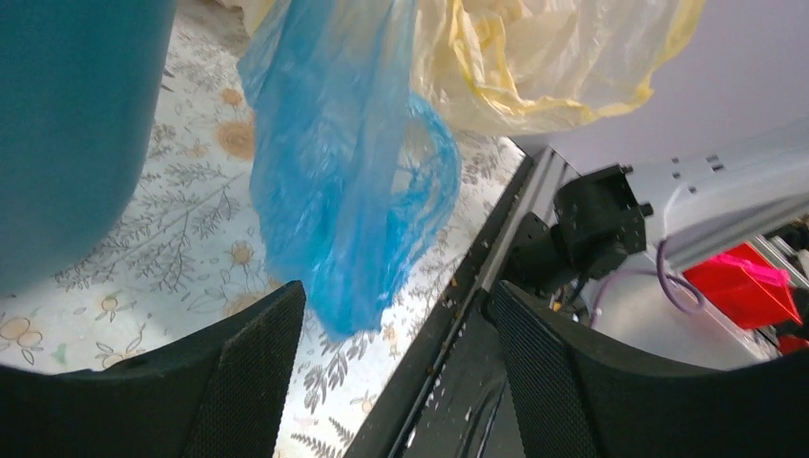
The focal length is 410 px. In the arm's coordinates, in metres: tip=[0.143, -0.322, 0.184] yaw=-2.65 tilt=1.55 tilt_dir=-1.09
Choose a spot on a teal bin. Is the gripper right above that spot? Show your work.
Teal bin: pixel (82, 47)
Going straight down, the gripper lands at: (267, 406)
Error right in the picture ≈ -0.120 m
Error up in the picture ≈ 0.046 m
Picture right, in the arm's axes = (cos(yaw), sin(yaw)) = (cos(-2.65), sin(-2.65)) = (-0.882, -0.472)
Picture up, in the arm's axes = (-sin(yaw), cos(yaw)) = (0.472, -0.882)
Move = error right · picture right + error up · picture up = -0.120 · (-0.882, -0.472) + 0.046 · (0.472, -0.882) = (0.128, 0.016) m
Target = tip + move = (0.143, -0.322) + (0.128, 0.016) = (0.271, -0.306) m
Distance to move = √(0.128² + 0.016²) = 0.129 m
Lined up (within 0.02 m)? 0.129 ≥ 0.02, so no
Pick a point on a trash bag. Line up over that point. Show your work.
Trash bag: pixel (531, 66)
Going straight down, the gripper lands at: (267, 406)
Error right in the picture ≈ 0.187 m
Error up in the picture ≈ 0.370 m
Picture right, in the arm's axes = (cos(yaw), sin(yaw)) = (cos(-2.65), sin(-2.65)) = (-0.882, -0.472)
Picture up, in the arm's axes = (-sin(yaw), cos(yaw)) = (0.472, -0.882)
Move = error right · picture right + error up · picture up = 0.187 · (-0.882, -0.472) + 0.370 · (0.472, -0.882) = (0.010, -0.415) m
Target = tip + move = (0.143, -0.322) + (0.010, -0.415) = (0.153, -0.737) m
Distance to move = √(0.010² + (-0.415)²) = 0.415 m
Lined up to begin with (within 0.02 m)? 0.415 ≥ 0.02, so no
